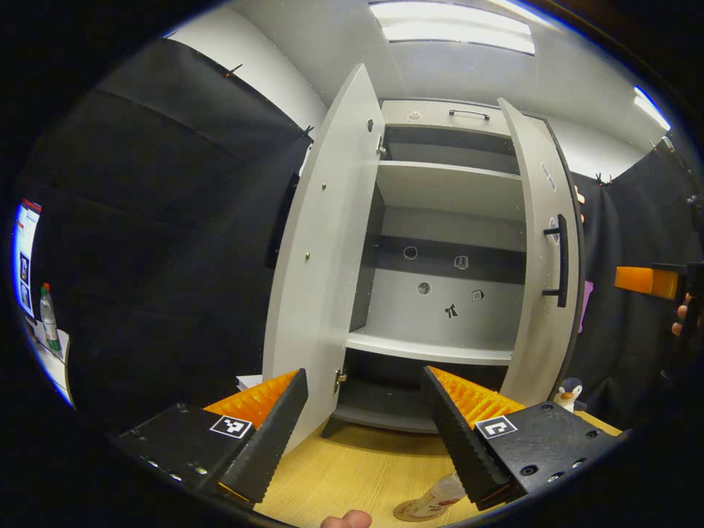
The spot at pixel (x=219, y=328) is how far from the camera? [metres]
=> Estimated at 0.84 metres.
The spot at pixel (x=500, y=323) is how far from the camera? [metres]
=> I'd say 0.58 metres.
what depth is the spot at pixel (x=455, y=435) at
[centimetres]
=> Estimated at 7 centimetres.
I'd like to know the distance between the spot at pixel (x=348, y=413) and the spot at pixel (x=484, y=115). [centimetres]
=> The distance is about 92 centimetres.
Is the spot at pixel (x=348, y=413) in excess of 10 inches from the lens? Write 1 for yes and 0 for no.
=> 1
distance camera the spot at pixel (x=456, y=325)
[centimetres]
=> Its depth is about 61 centimetres.
